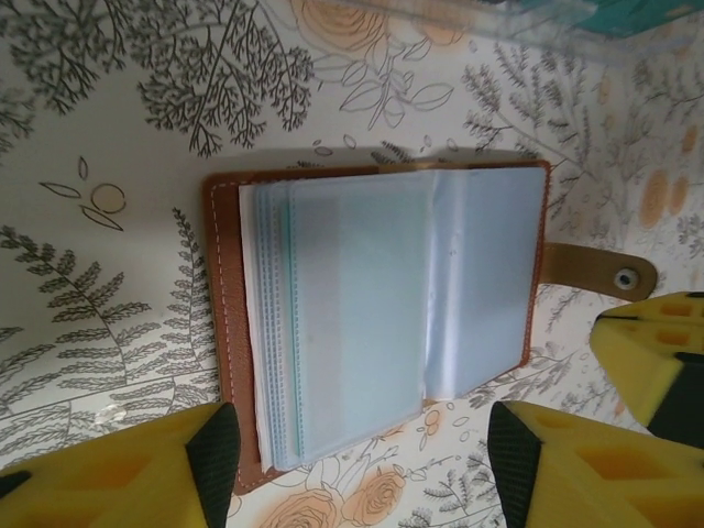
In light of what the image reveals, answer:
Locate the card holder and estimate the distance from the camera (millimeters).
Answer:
(380, 319), 150 millimeters

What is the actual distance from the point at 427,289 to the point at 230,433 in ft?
0.30

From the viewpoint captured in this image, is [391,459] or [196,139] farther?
[391,459]

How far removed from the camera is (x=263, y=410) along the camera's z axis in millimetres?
133

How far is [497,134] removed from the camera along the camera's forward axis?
179mm

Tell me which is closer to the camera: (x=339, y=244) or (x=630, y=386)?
(x=339, y=244)

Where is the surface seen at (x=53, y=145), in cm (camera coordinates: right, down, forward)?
(-6.8, -2.7, 9.5)

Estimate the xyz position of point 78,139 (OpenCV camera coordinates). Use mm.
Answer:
(-64, -29, 97)

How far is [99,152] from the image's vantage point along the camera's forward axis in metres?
0.10

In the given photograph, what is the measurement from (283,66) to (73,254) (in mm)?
74

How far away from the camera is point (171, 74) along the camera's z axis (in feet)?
0.34

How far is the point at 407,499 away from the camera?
0.20 meters

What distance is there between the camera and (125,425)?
0.389ft

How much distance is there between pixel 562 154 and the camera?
210 mm

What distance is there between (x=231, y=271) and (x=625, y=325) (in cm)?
15.5

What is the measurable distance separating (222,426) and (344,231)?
0.220 ft

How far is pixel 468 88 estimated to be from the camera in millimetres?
163

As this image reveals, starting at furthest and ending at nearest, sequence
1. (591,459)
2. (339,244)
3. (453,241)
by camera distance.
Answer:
(453,241), (339,244), (591,459)

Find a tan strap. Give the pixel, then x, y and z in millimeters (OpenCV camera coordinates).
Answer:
(594, 270), at (114, 3, 204)
